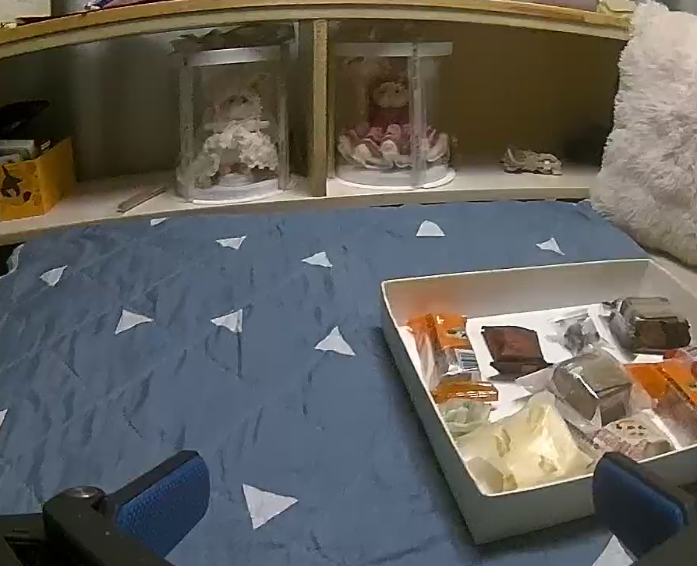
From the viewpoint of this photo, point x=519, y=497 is 32.1 centimetres away.
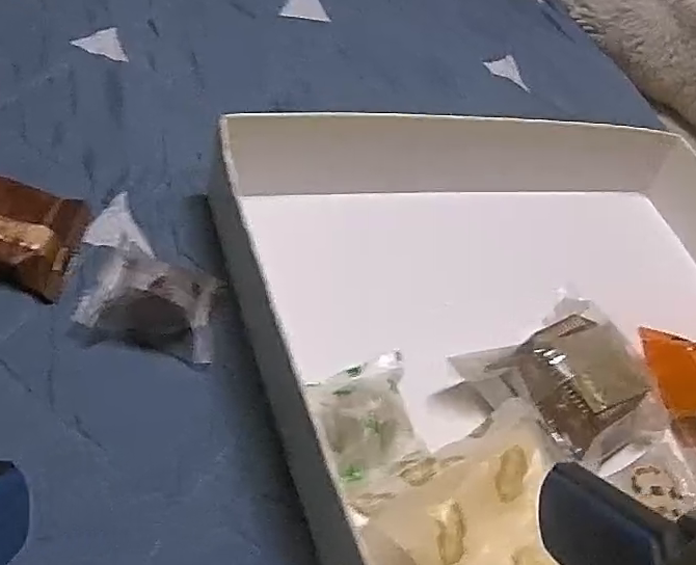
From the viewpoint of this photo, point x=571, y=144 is 46.0 centimetres away.
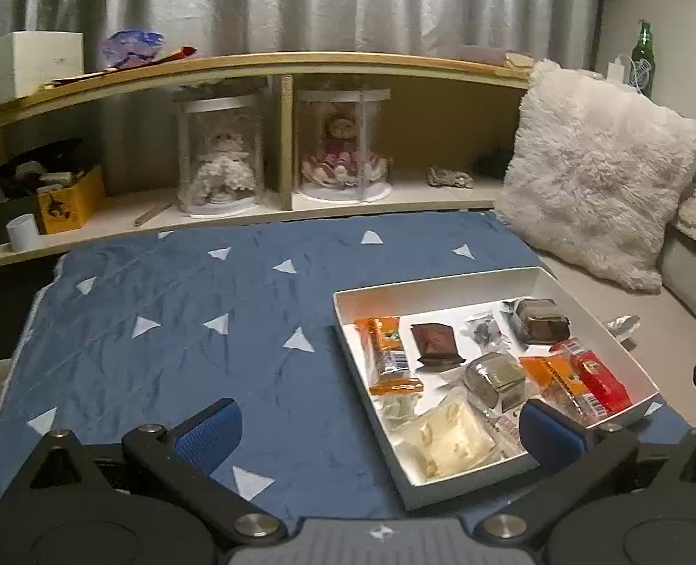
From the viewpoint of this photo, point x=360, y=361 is 48.2 centimetres away.
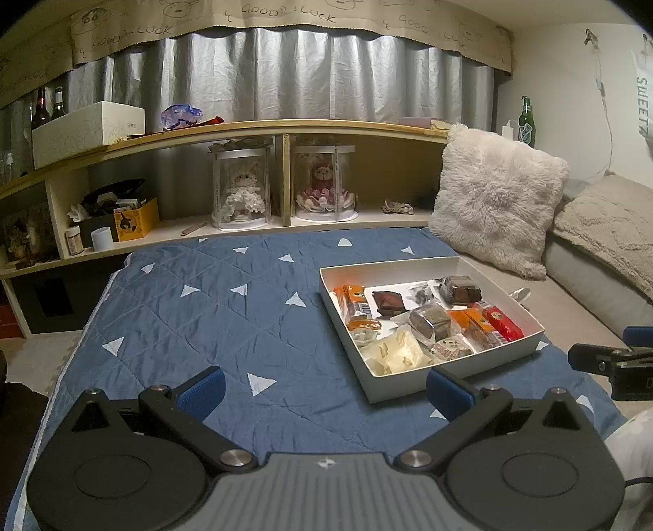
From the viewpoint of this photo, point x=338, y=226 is 82.1 centimetres away.
